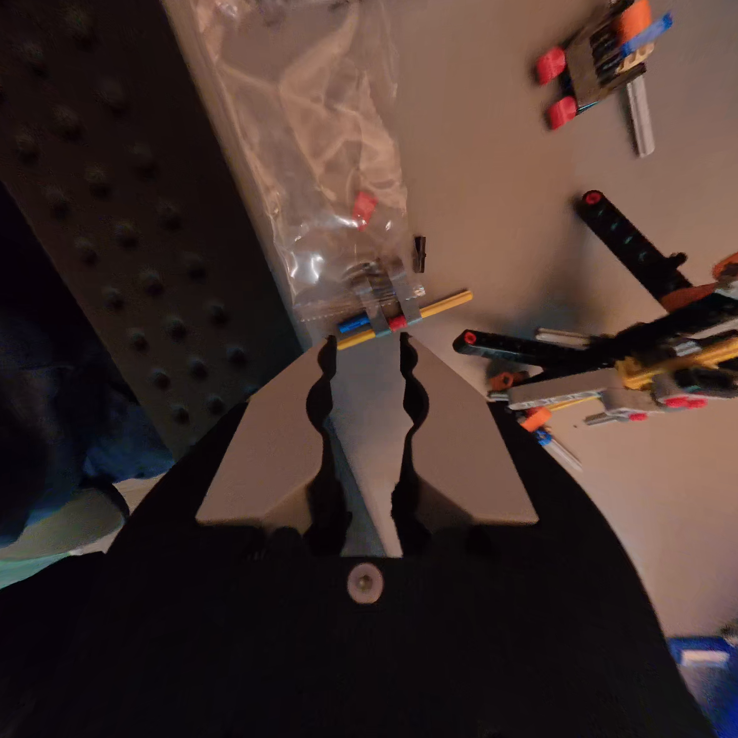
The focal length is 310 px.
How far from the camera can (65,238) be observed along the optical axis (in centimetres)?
14.1

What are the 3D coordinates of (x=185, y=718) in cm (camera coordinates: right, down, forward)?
(-2.2, 4.2, 3.7)

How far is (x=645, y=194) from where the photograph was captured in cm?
13.0

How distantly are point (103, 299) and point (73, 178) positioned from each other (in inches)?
1.99

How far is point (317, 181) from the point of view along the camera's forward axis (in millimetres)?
138

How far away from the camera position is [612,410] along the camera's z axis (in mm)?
109

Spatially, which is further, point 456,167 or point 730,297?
point 456,167

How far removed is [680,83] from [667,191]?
36 millimetres

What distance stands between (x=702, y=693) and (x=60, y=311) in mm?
537

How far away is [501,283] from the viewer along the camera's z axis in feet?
0.486

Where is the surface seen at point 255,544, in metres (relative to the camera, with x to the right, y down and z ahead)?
(-0.023, 0.035, 0.062)

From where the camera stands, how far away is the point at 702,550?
7.35 inches

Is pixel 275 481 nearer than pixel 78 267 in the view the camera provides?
Yes

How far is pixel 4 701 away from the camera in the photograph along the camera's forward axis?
173 millimetres

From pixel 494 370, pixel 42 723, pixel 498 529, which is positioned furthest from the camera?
pixel 494 370

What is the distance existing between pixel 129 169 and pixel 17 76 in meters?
0.050

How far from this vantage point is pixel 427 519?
72mm

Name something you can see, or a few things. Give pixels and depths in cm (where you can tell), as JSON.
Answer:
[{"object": "partly built lego assembly", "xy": [623, 383], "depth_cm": 11.1}, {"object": "small clear bag", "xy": [319, 160]}]
